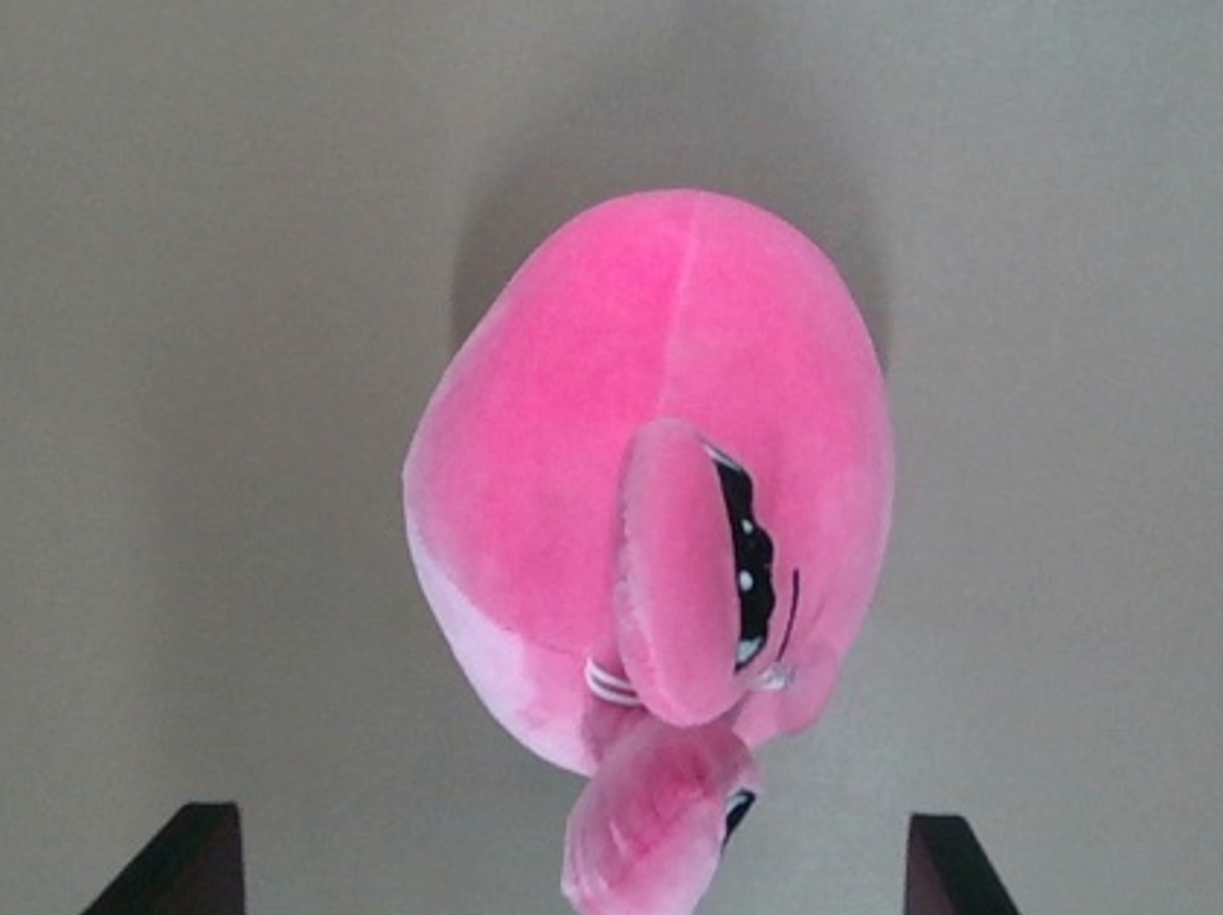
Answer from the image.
| breadth of the pink toy seen at (x=649, y=460) | 14 centimetres |
| sensor-to-pink toy seen at (x=649, y=460) distance | 23 centimetres |
